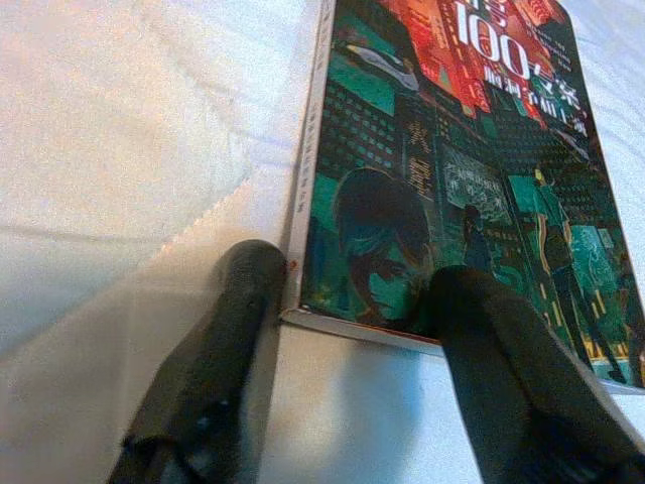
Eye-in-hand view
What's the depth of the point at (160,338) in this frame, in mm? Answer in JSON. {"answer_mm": 86}
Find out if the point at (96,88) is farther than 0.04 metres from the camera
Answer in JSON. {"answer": true}
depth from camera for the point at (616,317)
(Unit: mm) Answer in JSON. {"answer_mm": 146}
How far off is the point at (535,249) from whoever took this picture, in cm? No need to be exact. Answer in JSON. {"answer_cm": 14}
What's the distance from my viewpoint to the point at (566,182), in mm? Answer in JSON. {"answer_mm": 162}
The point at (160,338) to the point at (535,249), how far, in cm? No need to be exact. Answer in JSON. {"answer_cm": 12}
